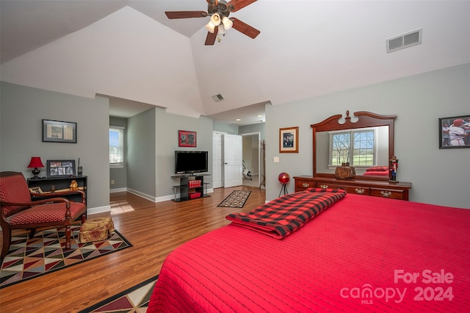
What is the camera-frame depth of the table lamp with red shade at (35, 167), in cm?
315.4
